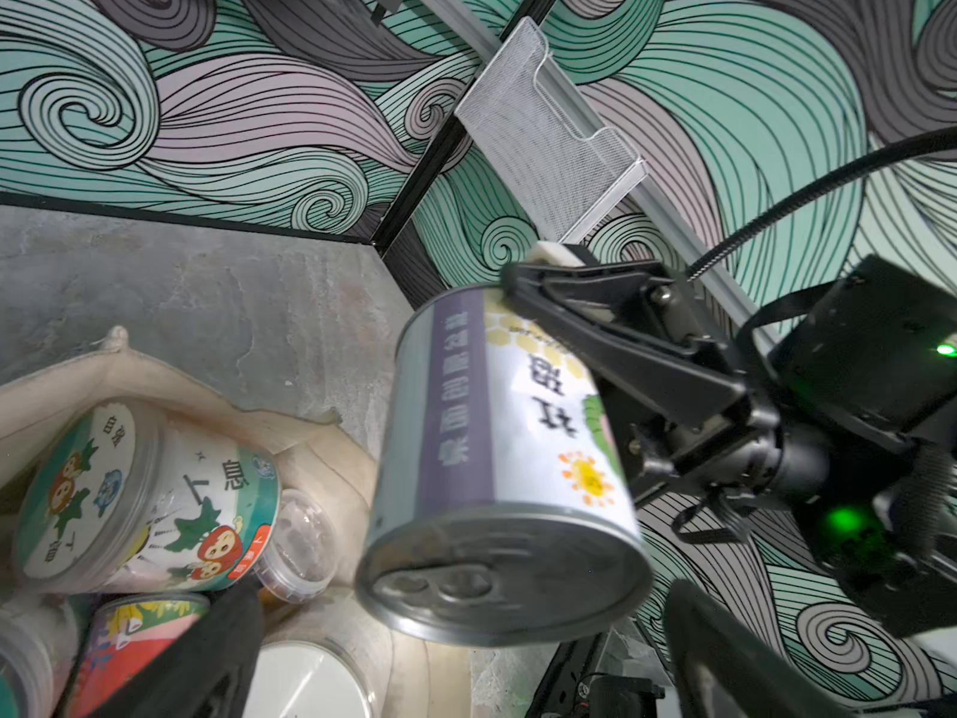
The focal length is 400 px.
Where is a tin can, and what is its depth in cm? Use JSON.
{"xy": [535, 480], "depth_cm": 9.0}
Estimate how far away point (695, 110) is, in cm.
53.1
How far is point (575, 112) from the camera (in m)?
0.558
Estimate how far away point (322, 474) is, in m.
0.275
